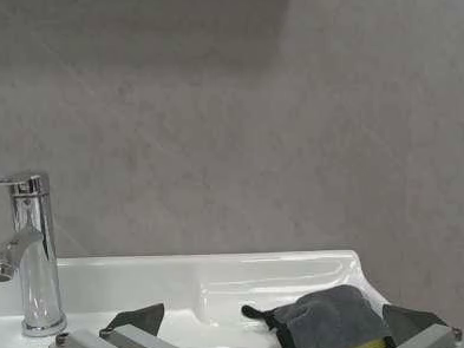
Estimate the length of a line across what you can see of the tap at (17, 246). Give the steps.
Real span ≈ 18.8 cm
Edges: (9, 175), (28, 335)
Span in the image = √((28 - 9)² + (335 - 175)²) = 161 px
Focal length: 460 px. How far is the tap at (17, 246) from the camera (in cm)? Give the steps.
Distance from the camera = focal length × real span / span in the image = 460 × 18.8 / 161 = 53.7 cm
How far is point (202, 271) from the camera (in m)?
0.601
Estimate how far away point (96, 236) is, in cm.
60.4
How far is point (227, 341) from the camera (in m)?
0.536
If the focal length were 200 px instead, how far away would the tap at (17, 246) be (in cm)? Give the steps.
Distance from the camera = focal length × real span / span in the image = 200 × 18.8 / 161 = 23.4 cm
